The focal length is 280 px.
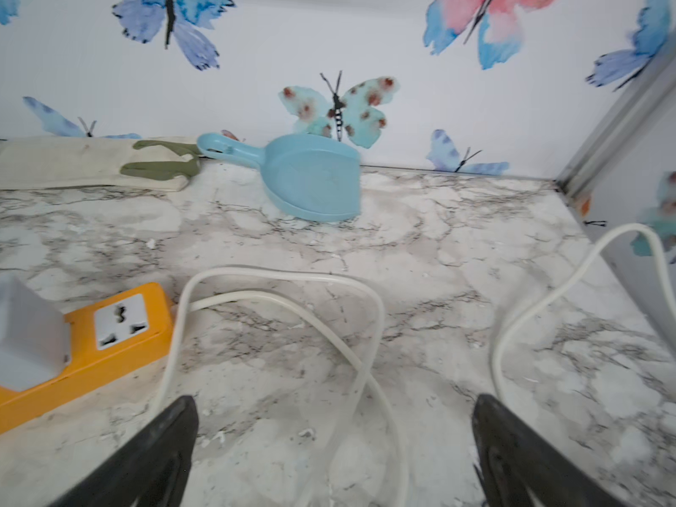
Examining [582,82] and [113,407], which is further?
[582,82]

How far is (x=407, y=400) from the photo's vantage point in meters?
0.23

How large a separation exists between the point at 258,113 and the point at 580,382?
444 mm

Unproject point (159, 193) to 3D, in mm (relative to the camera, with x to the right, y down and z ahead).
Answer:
(-218, -68, 335)

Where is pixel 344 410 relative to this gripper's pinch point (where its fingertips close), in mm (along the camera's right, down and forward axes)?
(8, 63, 125)

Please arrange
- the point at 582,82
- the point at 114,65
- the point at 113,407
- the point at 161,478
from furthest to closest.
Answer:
the point at 582,82, the point at 114,65, the point at 113,407, the point at 161,478

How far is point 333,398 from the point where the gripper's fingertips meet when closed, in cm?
14.1

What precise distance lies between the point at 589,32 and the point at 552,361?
33.4 centimetres

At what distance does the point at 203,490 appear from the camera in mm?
182

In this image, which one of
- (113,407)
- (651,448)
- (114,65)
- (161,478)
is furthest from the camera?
(114,65)

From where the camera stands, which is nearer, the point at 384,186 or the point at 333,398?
the point at 333,398

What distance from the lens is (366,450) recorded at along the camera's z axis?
20.7cm

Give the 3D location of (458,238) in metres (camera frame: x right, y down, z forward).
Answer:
(0.145, -0.017, 0.350)

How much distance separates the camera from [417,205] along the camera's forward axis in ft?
1.24

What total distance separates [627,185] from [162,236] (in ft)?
1.98

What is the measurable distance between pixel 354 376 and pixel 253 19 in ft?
1.18

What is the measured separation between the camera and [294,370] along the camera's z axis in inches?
9.20

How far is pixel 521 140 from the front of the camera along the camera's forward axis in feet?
1.35

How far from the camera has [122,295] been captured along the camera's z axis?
0.731ft

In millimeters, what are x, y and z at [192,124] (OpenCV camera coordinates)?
(-205, -169, 387)

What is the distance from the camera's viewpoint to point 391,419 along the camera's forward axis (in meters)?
0.22

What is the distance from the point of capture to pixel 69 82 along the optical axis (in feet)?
1.14

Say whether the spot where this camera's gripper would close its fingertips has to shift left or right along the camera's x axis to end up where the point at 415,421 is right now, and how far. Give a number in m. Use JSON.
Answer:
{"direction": "right", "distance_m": 0.063}

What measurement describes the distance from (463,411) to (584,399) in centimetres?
11.0

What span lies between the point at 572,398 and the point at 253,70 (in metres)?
0.45

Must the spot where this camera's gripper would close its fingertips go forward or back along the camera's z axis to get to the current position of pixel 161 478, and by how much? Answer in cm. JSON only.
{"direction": "back", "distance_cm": 1.7}

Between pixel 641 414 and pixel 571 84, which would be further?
pixel 571 84
